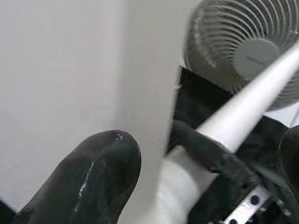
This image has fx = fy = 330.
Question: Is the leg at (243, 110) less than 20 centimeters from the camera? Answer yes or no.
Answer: no

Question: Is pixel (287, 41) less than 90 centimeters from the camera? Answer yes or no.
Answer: yes

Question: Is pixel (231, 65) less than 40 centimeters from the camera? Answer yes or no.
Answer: no

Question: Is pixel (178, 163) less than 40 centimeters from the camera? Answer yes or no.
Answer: yes

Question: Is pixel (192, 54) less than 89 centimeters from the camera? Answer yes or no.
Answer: yes

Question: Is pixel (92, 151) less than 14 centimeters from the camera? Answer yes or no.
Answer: yes

